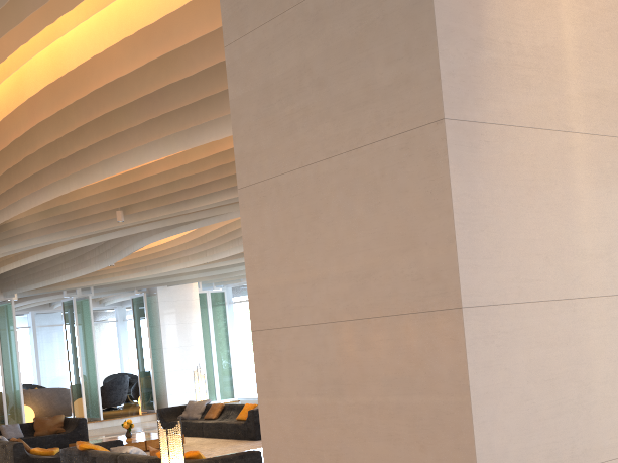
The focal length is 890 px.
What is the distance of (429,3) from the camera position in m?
3.06

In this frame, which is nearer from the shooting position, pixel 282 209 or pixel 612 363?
pixel 612 363

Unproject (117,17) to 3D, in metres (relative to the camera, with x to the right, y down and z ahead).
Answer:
(-1.28, -1.42, 6.22)

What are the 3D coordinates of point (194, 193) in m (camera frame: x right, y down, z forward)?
(-1.35, -0.44, 10.65)

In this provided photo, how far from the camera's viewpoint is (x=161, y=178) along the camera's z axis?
34.6 feet

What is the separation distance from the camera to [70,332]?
2298 cm

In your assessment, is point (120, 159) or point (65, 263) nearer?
point (120, 159)

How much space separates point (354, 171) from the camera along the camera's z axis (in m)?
3.36

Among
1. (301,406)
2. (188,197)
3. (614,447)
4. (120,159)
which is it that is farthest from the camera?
(188,197)

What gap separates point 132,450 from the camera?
36.8 feet

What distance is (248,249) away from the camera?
3916mm

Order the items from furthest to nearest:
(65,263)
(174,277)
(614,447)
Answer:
1. (174,277)
2. (65,263)
3. (614,447)

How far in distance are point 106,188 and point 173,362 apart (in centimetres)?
1331

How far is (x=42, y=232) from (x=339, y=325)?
9941mm

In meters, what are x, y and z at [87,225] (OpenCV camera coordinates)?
(-2.99, -0.07, 12.15)

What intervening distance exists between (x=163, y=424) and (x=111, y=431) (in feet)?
10.1

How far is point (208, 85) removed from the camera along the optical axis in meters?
6.79

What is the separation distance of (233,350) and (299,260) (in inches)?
879

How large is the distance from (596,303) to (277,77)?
1.55 meters

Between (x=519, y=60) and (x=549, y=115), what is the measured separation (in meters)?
0.24

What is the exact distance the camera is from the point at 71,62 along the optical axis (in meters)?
6.70

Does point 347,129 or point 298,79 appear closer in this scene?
point 347,129

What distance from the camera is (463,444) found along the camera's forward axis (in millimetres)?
2919
